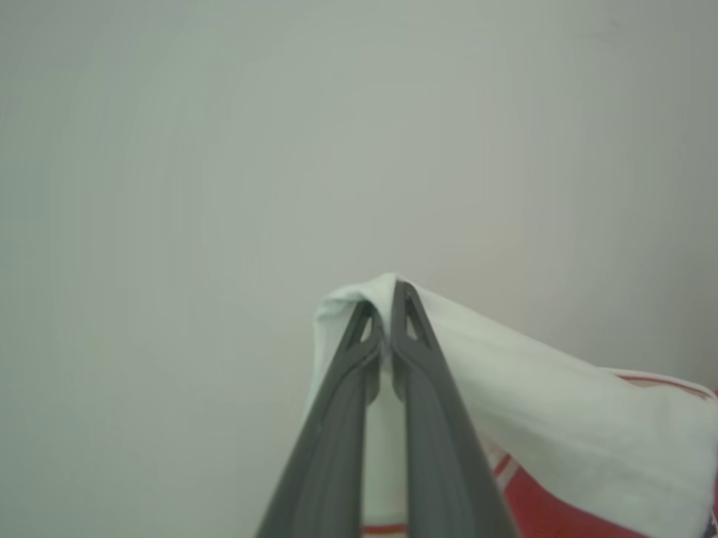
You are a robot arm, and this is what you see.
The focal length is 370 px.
What distance separates the surface at <387, 131> from the camera? Measure in cm. A rough figure will do. Format: JSON Answer: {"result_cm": 39}
Need depth of the surface at <46, 359> from the camera. Measure in cm. A rough figure will do. Format: JSON Answer: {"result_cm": 33}
closest to cam between the surface at <480, 60> and the surface at <170, 75>? Format: JSON Answer: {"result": "surface at <170, 75>"}
What is the distance between the camera and the surface at <34, 105>? Measure in cm. A rough figure will do. Format: JSON Answer: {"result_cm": 30}
